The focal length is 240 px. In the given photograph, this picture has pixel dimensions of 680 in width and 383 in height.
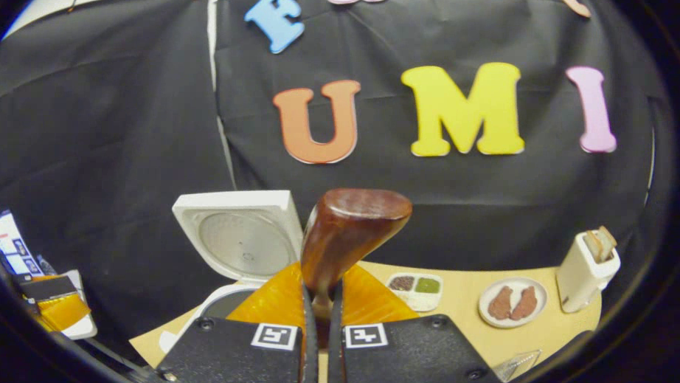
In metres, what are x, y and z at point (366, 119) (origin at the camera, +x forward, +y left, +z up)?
(0.716, -0.086, 0.256)

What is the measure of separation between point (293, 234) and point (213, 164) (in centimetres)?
73.6

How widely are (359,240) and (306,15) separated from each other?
0.947 meters

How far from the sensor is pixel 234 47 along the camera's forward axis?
76.8 centimetres

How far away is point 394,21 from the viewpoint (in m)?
0.557

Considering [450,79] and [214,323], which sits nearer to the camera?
[214,323]

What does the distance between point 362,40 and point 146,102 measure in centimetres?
98.2

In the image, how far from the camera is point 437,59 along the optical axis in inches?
22.15

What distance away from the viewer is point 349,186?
806mm

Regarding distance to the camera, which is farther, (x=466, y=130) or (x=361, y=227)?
(x=466, y=130)

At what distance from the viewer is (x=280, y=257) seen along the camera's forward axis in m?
0.386

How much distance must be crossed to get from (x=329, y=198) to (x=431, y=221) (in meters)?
0.719

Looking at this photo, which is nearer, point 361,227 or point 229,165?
point 361,227

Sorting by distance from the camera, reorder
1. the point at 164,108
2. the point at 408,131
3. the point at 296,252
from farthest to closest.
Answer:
the point at 164,108, the point at 408,131, the point at 296,252

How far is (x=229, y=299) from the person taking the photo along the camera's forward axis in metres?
0.407

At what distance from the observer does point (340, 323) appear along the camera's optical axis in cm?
8.0

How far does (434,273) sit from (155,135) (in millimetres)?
1261

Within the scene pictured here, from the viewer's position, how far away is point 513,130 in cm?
54.1

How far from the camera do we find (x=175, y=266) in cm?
103.0

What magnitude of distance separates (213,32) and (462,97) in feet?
3.659

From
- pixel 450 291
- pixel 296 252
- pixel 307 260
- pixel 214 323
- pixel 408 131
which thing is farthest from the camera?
pixel 408 131

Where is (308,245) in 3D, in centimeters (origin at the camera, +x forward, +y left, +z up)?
(9.3, 1.2, -2.5)

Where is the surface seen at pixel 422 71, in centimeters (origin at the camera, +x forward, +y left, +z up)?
(59.6, -25.7, 39.4)
